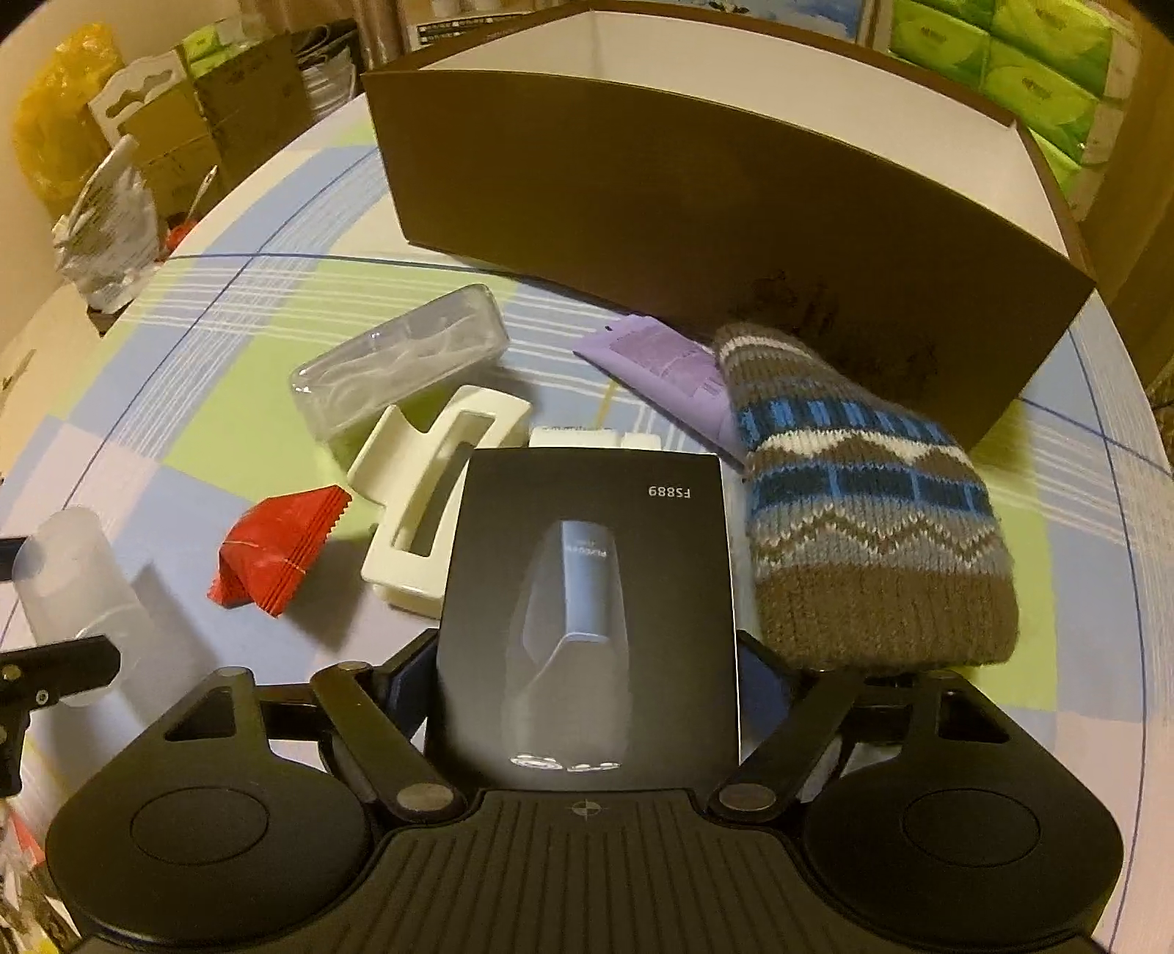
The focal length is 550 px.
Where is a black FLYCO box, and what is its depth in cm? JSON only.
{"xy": [588, 667], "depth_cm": 13.3}
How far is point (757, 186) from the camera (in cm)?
17.0
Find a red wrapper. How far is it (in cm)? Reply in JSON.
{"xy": [271, 548], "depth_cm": 16.2}
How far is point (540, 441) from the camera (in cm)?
19.3
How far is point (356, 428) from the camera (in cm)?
18.6
